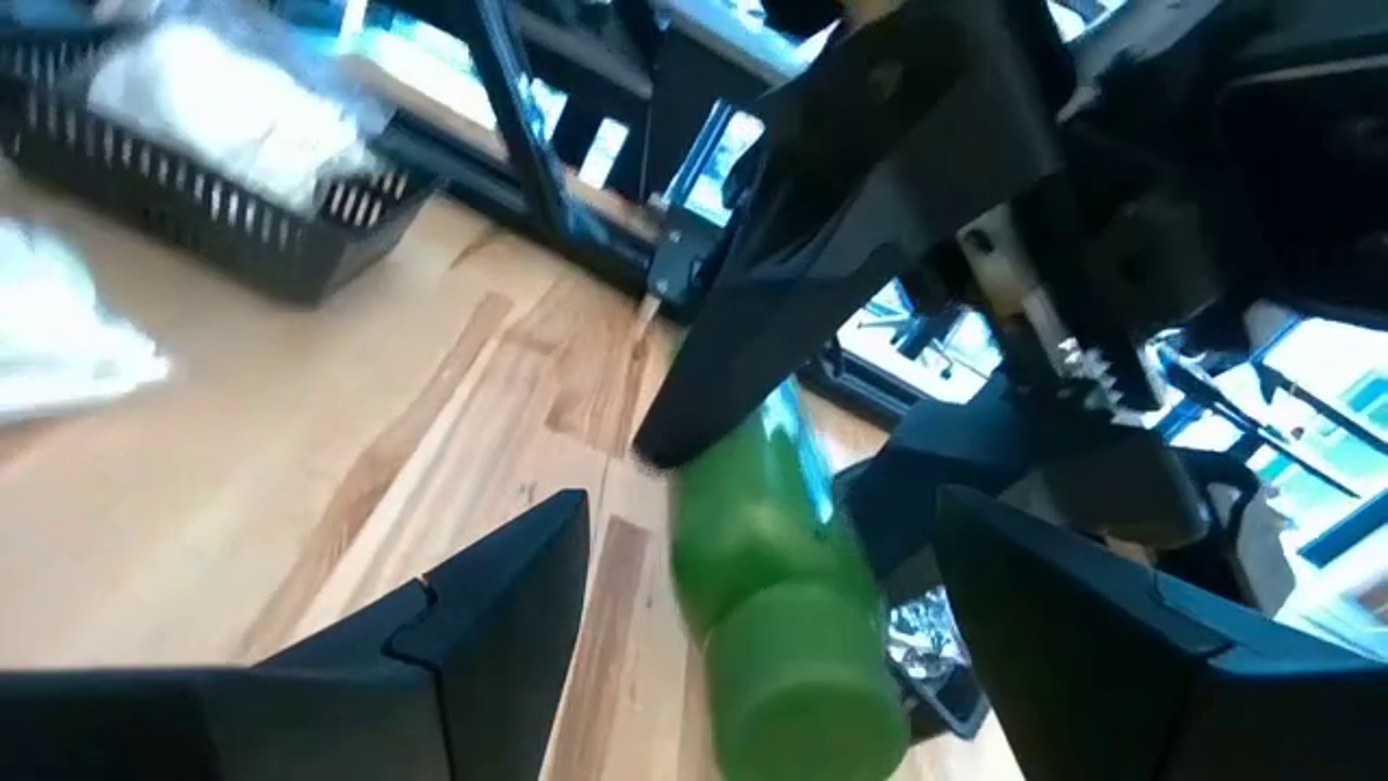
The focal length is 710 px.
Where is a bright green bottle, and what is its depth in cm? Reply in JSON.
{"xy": [773, 575], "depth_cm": 8.7}
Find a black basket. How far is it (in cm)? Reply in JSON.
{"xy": [291, 252], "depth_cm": 29.6}
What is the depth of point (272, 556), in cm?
22.3
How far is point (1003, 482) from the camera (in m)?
0.131
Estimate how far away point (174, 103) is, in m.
0.288
